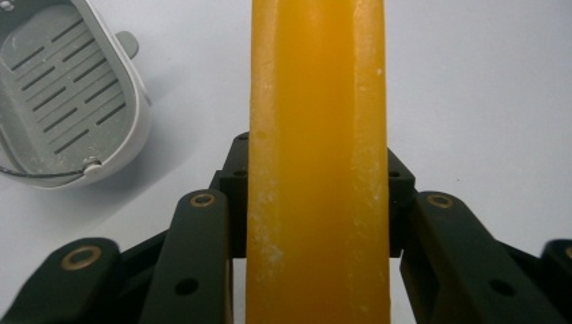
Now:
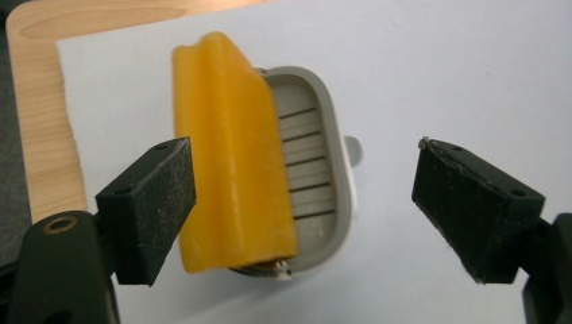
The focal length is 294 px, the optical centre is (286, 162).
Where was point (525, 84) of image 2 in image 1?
out of view
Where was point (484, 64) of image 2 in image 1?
out of view
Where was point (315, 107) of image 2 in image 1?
[79, 19]
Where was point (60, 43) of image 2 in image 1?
out of view
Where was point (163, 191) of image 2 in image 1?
on the gripper
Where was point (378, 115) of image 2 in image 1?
[191, 21]
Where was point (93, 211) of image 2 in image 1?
out of view
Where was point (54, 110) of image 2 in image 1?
out of view
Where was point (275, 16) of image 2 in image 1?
out of view
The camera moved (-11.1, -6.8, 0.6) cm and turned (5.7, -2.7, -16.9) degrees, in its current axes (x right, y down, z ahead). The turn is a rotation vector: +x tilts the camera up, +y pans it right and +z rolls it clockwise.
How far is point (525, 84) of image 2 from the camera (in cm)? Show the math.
Match in image 1: out of view, so can't triangulate
Estimated depth ≈ 28.4 cm
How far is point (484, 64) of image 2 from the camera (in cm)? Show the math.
Match in image 1: out of view, so can't triangulate
Estimated depth ≈ 28.4 cm
